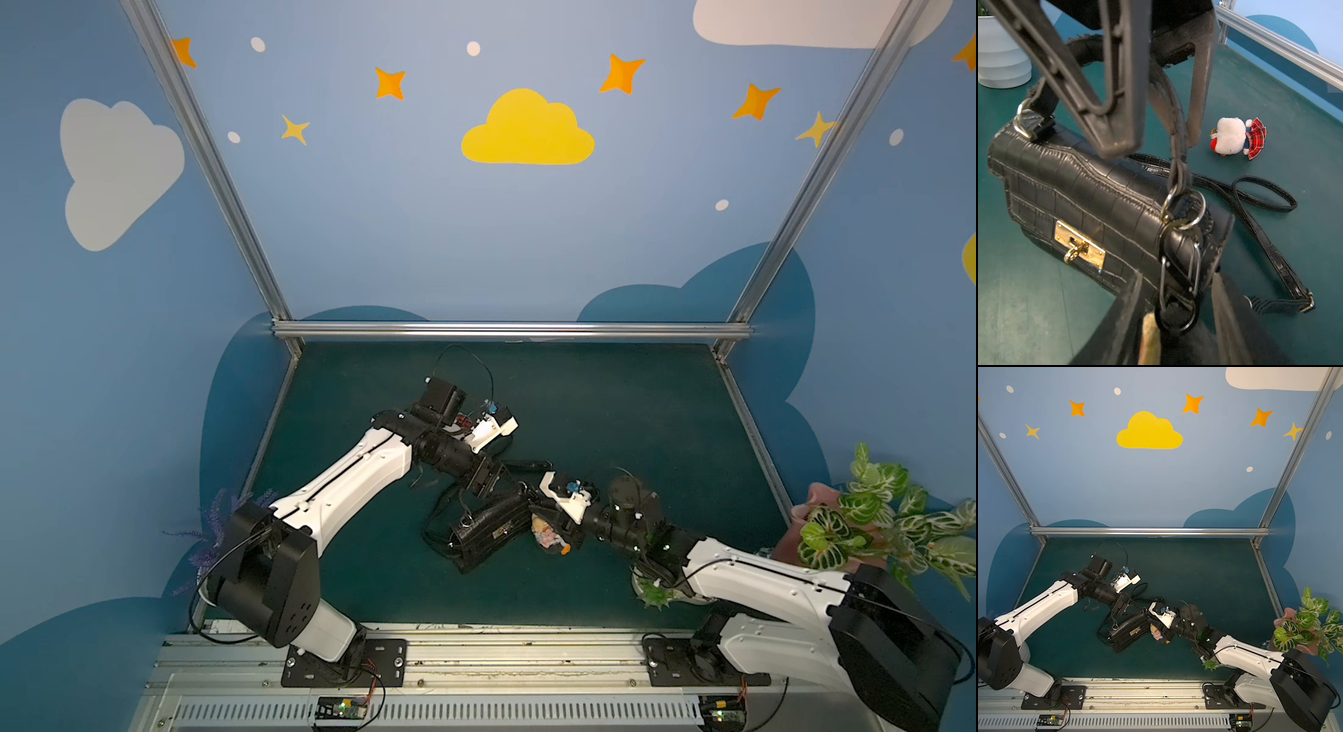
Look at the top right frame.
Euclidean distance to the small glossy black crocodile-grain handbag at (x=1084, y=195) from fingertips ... 8.6 cm
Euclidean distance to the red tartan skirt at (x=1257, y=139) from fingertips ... 30.1 cm
